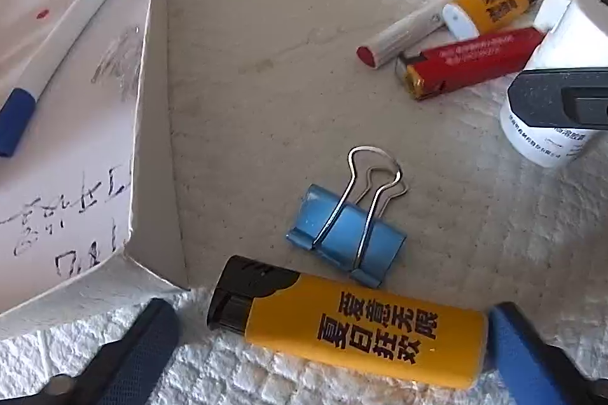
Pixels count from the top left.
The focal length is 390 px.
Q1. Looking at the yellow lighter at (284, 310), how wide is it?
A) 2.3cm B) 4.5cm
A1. A) 2.3cm

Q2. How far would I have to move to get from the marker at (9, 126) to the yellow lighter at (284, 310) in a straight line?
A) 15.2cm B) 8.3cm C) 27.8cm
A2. A) 15.2cm

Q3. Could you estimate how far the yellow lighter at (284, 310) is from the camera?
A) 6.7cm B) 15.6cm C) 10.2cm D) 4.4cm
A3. C) 10.2cm

